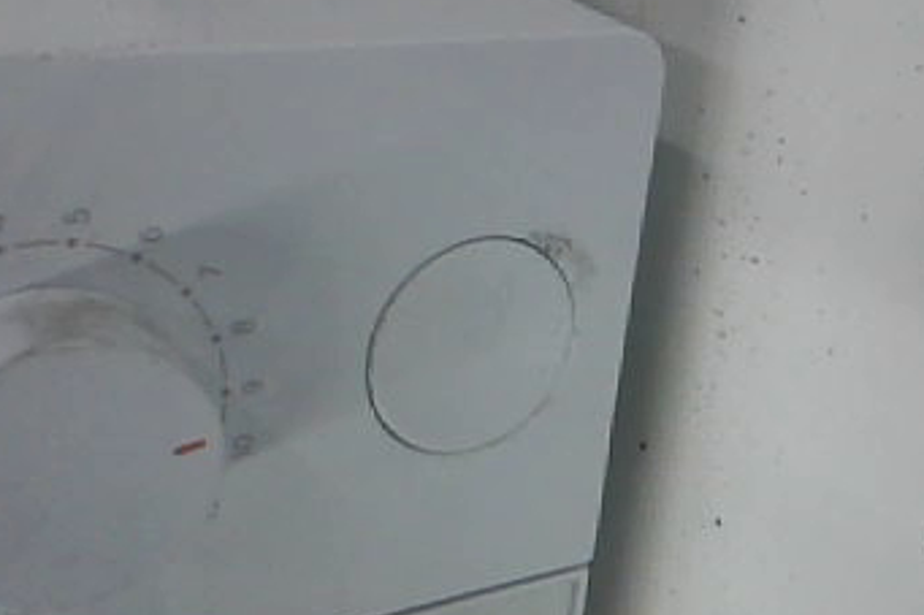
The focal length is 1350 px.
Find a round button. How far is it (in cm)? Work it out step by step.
Position in the image: (470, 345)
Opposite edges: (383, 423), (558, 269)
Apparent size = √((558 - 383)² + (423 - 269)²) = 233 px
Physical size ≈ 3.5 cm
Distance from the camera = focal length · physical size / apparent size = 1350 · 3.5 / 233 = 20.3 cm
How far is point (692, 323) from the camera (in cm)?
22.9
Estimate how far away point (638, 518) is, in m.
0.249
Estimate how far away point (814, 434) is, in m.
0.205
